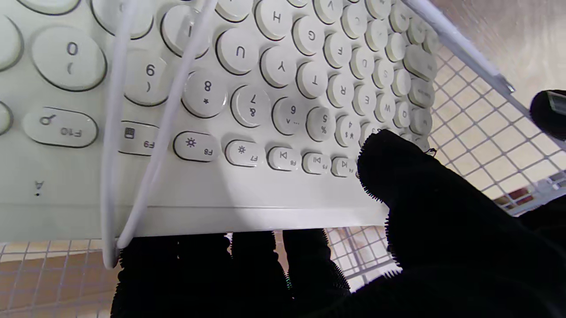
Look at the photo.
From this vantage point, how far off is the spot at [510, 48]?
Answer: 0.250 m
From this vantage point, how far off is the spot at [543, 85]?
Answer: 0.317 m
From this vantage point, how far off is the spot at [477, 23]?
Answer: 0.214 m
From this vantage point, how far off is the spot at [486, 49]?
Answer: 0.243 m
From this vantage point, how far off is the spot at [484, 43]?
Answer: 0.237 m
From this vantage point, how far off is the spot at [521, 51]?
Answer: 0.257 m
